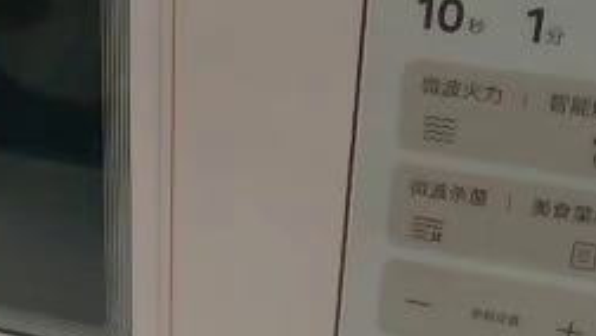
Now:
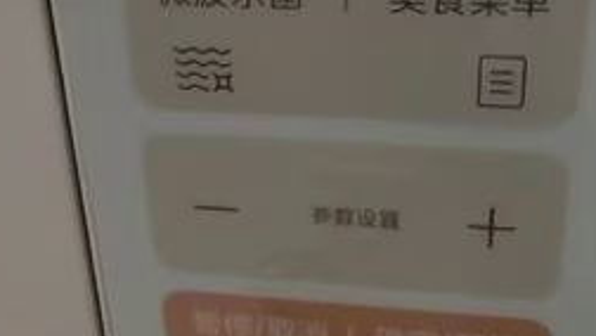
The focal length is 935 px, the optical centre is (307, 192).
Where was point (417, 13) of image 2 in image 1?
[544, 216]
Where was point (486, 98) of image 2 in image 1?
[575, 263]
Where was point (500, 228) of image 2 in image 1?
[574, 332]
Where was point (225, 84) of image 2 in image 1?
[437, 238]
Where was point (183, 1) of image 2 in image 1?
[423, 194]
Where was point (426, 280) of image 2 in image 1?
out of view
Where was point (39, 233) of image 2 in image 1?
[311, 303]
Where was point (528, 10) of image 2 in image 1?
out of view
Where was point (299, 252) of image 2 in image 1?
[460, 332]
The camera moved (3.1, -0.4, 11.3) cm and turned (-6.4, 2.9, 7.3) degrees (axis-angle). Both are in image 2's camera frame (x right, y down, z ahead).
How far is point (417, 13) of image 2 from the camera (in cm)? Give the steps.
In image 1: (544, 216)
Lens distortion: small
Without the rotation = (544, 216) rotated by (6.4, -2.9, -7.3) degrees = (490, 85)
Parallax in x = 490 − 417 = 73 px
Pixels from centre = 490 − 307 = 183 px
Depth = (focal length × move right − pixels from centre × move ahead) / parallax = (935 × 3.1 − 183 × 11.3) / 73 = (2898.5 − 2067.9) / 73 = 830.6 / 73 = 11.4 cm
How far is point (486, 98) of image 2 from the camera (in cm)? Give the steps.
In image 1: (575, 263)
Lens distortion: small
Without the rotation = (575, 263) rotated by (6.4, -2.9, -7.3) degrees = (525, 127)
Parallax in x = 525 − 486 = 39 px
Pixels from centre = 525 − 307 = 218 px
Depth = (focal length × move right − pixels from centre × move ahead) / parallax = (935 × 3.1 − 218 × 11.3) / 39 = (2898.5 − 2463.4) / 39 = 435.1 / 39 = 11.2 cm
